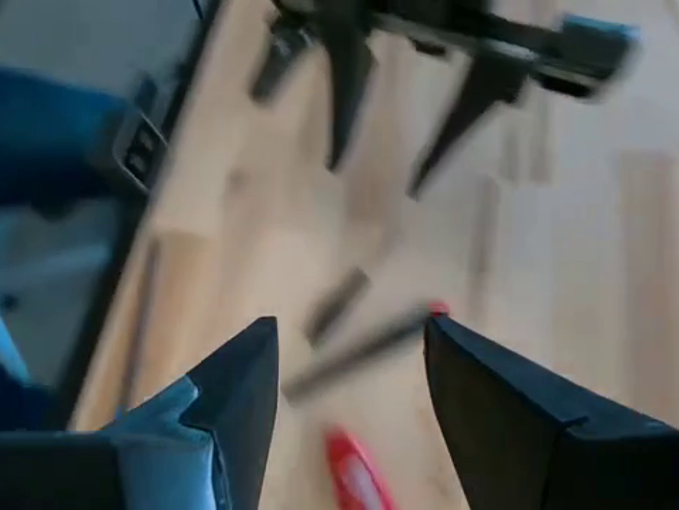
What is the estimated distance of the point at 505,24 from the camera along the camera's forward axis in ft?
0.727

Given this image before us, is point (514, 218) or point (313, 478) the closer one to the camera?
point (313, 478)

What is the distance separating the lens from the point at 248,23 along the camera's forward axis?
39.0cm

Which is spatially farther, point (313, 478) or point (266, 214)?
point (266, 214)

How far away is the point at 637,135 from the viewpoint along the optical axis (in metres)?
0.321

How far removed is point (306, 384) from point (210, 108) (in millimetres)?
228

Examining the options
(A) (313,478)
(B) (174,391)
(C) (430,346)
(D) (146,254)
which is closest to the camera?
(B) (174,391)

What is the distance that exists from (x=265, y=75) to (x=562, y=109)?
221 millimetres

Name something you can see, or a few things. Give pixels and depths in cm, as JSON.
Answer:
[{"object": "red-handled screwdriver", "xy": [355, 475], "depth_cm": 24.6}]

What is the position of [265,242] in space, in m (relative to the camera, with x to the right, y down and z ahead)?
(-0.051, -0.008, 0.314)

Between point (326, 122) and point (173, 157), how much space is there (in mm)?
121

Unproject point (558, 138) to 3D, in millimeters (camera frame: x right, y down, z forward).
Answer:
(151, -81, 325)

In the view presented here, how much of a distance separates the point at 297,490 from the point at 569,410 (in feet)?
0.758

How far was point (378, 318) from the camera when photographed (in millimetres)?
289

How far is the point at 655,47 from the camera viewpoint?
34.5 centimetres

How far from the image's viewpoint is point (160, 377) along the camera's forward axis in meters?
0.286

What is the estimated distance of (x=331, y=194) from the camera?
1.062 ft

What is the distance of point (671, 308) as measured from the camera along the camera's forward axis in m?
0.279
